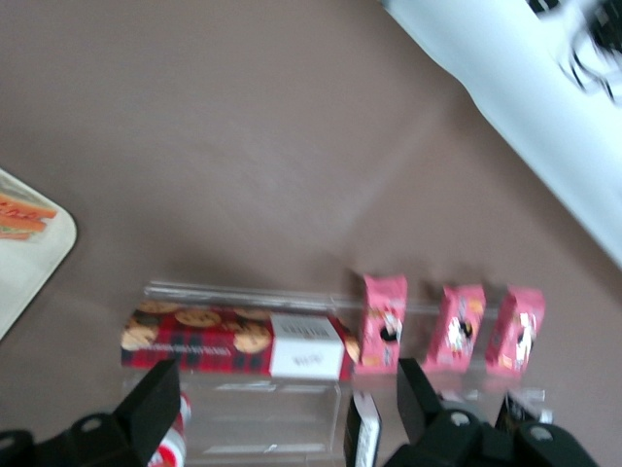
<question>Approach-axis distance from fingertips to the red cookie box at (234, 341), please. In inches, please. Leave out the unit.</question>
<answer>8.2</answer>
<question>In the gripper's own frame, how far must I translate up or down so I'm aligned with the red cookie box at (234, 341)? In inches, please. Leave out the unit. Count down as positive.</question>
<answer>3.2</answer>
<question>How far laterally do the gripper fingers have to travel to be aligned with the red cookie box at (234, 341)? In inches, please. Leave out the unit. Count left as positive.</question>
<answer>2.8</answer>
